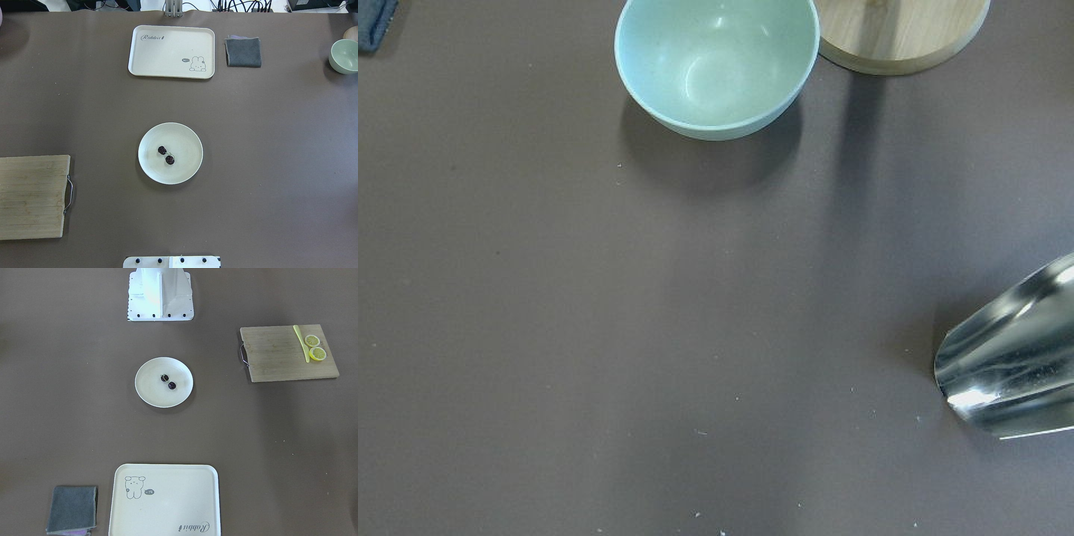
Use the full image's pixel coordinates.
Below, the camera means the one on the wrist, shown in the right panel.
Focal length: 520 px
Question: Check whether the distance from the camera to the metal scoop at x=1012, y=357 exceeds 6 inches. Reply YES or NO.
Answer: YES

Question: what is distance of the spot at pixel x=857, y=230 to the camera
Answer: 36 centimeters

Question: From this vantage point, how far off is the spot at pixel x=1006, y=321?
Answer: 31 centimeters

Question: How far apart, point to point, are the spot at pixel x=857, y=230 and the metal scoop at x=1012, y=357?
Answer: 12 centimeters

